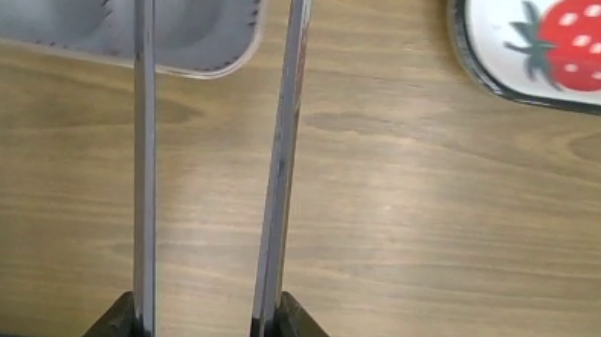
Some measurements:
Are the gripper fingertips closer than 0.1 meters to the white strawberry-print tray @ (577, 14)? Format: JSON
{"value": false}
